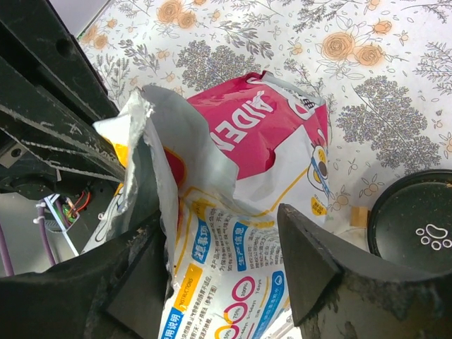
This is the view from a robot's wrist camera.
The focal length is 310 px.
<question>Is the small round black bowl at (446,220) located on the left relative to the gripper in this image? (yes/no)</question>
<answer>no</answer>
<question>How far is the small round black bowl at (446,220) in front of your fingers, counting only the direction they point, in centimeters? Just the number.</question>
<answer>7.3</answer>
